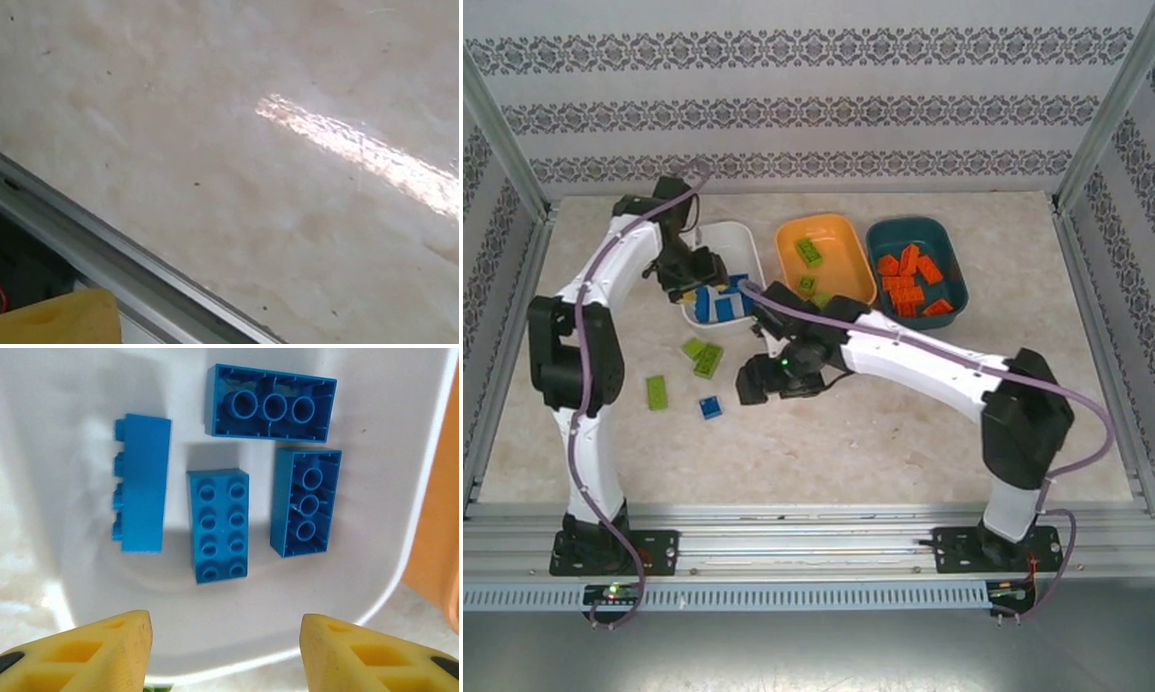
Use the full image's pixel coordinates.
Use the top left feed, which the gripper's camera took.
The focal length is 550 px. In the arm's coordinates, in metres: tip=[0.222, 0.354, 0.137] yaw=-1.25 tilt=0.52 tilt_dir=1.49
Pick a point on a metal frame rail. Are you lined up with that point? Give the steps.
Metal frame rail: at (55, 202)
Going straight down, the gripper lands at: (452, 126)
Gap right in the image: about -0.220 m
Gap up in the image: about -0.075 m
Image right, in the arm's axes = (cos(yaw), sin(yaw)) = (cos(-1.25), sin(-1.25)) = (0.315, -0.949)
Image up, in the arm's axes = (-sin(yaw), cos(yaw)) = (0.949, 0.315)
Move = gap right * image right + gap up * image up = -0.220 * (0.315, -0.949) + (-0.075) * (0.949, 0.315) = (-0.140, 0.185) m
Target = tip + move = (0.222, 0.354) + (-0.140, 0.185) = (0.082, 0.539) m
Length of the move = sqrt((-0.140)^2 + 0.185^2) = 0.232 m
Lined up (within 0.02 m)? 0.232 >= 0.02, so no
